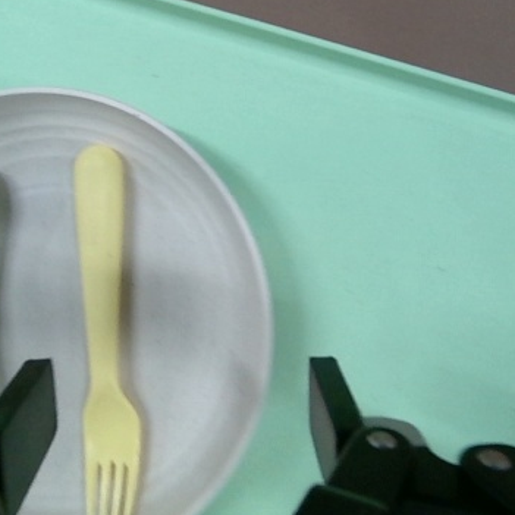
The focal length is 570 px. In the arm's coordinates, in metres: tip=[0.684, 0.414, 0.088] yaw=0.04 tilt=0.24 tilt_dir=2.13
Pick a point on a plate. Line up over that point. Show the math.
Plate: at (197, 354)
Where the gripper would land: (216, 327)
Error right in the image ≈ -0.008 m
Error up in the image ≈ -0.012 m
Image right, in the arm's axes = (cos(yaw), sin(yaw)) = (cos(0.04), sin(0.04)) = (0.999, 0.040)
Image up, in the arm's axes = (-sin(yaw), cos(yaw)) = (-0.040, 0.999)
Move = error right · image right + error up · image up = -0.008 · (0.999, 0.040) + (-0.012) · (-0.040, 0.999) = (-0.008, -0.012) m
New position = tip + move = (0.684, 0.414) + (-0.008, -0.012) = (0.676, 0.402) m
Length of the move = √((-0.008)² + (-0.012)²) = 0.014 m
Already lined up (within 0.02 m)? 0.014 < 0.02, so yes
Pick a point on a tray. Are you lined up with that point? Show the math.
Tray: at (455, 231)
Where the gripper would land: (216, 327)
Error right in the image ≈ 0.104 m
Error up in the image ≈ 0.040 m
Image right, in the arm's axes = (cos(yaw), sin(yaw)) = (cos(0.04), sin(0.04)) = (0.999, 0.040)
Image up, in the arm's axes = (-sin(yaw), cos(yaw)) = (-0.040, 0.999)
Move = error right · image right + error up · image up = 0.104 · (0.999, 0.040) + 0.040 · (-0.040, 0.999) = (0.102, 0.044) m
New position = tip + move = (0.684, 0.414) + (0.102, 0.044) = (0.786, 0.458) m
Length of the move = √(0.102² + 0.044²) = 0.111 m
Lined up (within 0.02 m)? 0.111 ≥ 0.02, so no
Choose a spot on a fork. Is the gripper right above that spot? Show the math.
Fork: at (109, 414)
Where the gripper would land: (216, 327)
Error right in the image ≈ -0.045 m
Error up in the image ≈ -0.035 m
Image right, in the arm's axes = (cos(yaw), sin(yaw)) = (cos(0.04), sin(0.04)) = (0.999, 0.040)
Image up, in the arm's axes = (-sin(yaw), cos(yaw)) = (-0.040, 0.999)
Move = error right · image right + error up · image up = -0.045 · (0.999, 0.040) + (-0.035) · (-0.040, 0.999) = (-0.044, -0.037) m
New position = tip + move = (0.684, 0.414) + (-0.044, -0.037) = (0.640, 0.377) m
Length of the move = √((-0.044)² + (-0.037)²) = 0.057 m
Lined up (within 0.02 m)? 0.057 ≥ 0.02, so no
